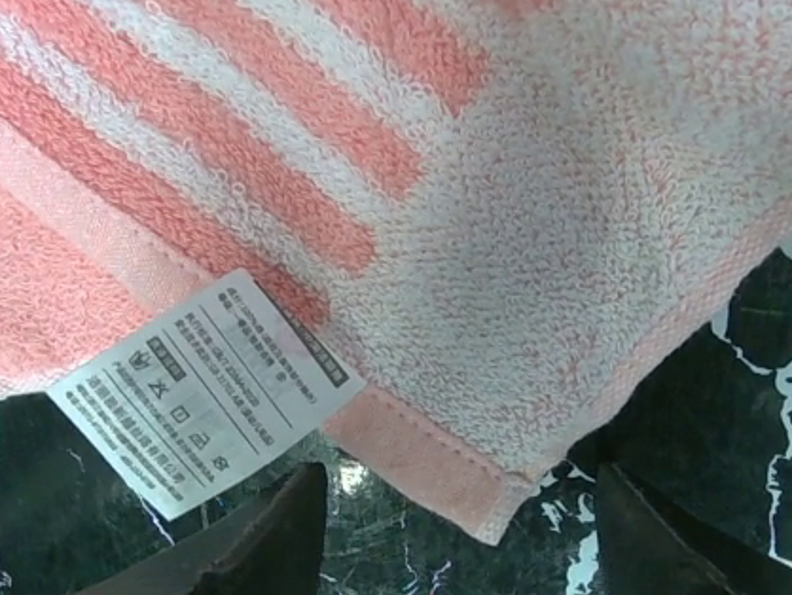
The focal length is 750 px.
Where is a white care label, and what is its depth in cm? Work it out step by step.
Position in the image: (222, 383)
Endpoints: (158, 317), (258, 467)
Span in pixels = sqrt((258 - 158)^2 + (467 - 317)^2) = 180 px
Actual span: about 3.3 cm
Distance = focal length * actual span / span in pixels = 750 * 3.3 / 180 = 13.8 cm
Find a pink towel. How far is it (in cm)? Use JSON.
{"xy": [495, 150], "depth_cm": 12.0}
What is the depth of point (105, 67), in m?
0.131
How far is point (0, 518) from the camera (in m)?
0.184
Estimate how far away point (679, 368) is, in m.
0.142
